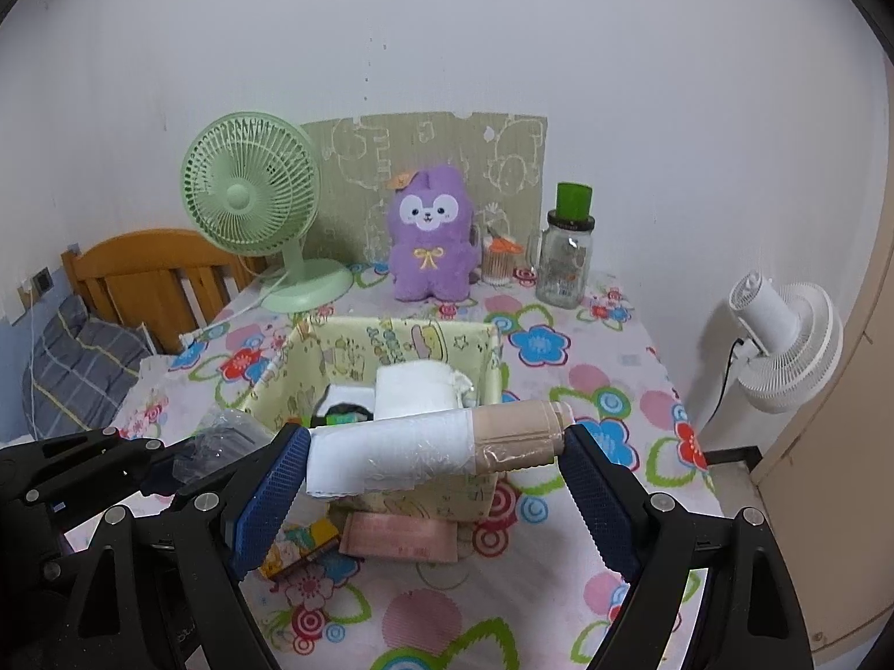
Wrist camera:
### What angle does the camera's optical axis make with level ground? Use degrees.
Approx. 36°

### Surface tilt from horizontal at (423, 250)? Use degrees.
Approx. 62°

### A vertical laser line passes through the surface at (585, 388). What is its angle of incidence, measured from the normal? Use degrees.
Approx. 0°

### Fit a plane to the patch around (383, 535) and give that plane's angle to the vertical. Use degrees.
Approx. 88°

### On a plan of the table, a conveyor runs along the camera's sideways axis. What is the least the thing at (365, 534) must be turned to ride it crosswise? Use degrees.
Approx. 89°

